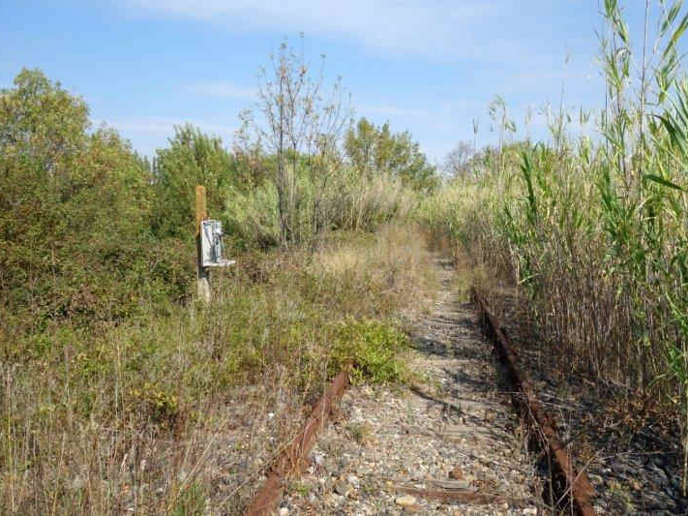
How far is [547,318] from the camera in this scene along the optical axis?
708cm

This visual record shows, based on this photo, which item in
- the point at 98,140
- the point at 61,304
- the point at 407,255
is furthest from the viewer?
the point at 98,140

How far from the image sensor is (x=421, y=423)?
15.8ft

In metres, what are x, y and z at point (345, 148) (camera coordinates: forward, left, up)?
(12.70, -0.04, 2.34)

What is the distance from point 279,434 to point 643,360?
9.88 ft

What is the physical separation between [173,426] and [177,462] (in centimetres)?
90

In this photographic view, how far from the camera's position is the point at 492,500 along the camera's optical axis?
3479 mm

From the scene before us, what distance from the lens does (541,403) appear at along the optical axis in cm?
507

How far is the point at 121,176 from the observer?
26.7 metres

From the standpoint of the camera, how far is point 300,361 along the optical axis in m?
5.55

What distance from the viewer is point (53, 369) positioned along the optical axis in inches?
175

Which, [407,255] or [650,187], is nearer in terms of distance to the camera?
[650,187]

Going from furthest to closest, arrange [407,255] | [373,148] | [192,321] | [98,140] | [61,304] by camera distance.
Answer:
[98,140]
[373,148]
[407,255]
[61,304]
[192,321]

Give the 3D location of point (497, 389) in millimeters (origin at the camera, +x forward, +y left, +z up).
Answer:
(5652, -1458, -1247)

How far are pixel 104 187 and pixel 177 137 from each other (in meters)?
4.94

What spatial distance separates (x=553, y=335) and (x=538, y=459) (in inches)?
125

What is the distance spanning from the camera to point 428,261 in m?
16.0

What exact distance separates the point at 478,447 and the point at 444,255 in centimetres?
1664

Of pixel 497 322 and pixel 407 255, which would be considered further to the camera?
pixel 407 255

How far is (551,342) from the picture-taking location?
703 cm

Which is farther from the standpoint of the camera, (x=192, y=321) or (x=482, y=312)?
(x=482, y=312)

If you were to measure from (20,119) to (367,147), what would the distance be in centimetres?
2199

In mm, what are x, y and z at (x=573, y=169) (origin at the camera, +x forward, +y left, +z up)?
(6575, -2523, 969)
